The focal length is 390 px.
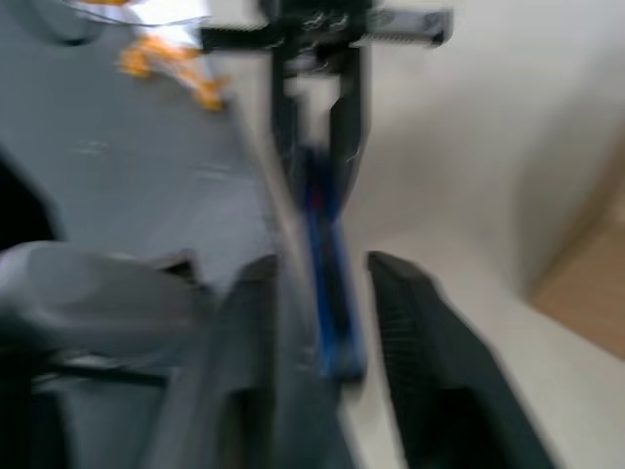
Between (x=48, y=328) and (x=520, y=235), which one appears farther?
(x=48, y=328)

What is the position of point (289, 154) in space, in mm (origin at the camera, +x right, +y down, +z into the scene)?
(-5, -32, 159)

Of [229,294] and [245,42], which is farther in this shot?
[245,42]

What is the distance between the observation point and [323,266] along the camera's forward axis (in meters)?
0.15

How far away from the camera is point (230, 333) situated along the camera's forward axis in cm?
6.7

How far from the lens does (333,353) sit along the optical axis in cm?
13.4

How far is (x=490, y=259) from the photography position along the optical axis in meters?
0.17

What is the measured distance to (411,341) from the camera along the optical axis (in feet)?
0.23

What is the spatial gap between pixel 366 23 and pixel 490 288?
0.402ft

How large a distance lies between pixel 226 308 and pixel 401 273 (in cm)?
3.7

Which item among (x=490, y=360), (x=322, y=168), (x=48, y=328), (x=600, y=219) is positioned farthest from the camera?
(x=48, y=328)

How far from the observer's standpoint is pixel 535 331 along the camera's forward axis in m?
0.15

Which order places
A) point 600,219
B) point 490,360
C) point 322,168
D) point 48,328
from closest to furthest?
point 490,360 → point 600,219 → point 322,168 → point 48,328

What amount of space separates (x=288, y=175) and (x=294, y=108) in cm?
2.7

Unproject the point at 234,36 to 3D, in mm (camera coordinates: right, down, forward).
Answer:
(-31, -90, 177)

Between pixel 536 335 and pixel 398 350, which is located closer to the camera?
pixel 398 350

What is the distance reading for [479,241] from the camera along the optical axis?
176 mm

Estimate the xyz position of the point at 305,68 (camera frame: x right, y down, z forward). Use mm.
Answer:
(1, -73, 172)

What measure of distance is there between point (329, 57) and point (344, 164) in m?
0.05

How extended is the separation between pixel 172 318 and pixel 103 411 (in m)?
0.54

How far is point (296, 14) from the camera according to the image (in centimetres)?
15.6

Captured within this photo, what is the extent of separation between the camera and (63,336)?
29.1 centimetres

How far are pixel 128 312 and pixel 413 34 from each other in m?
0.30
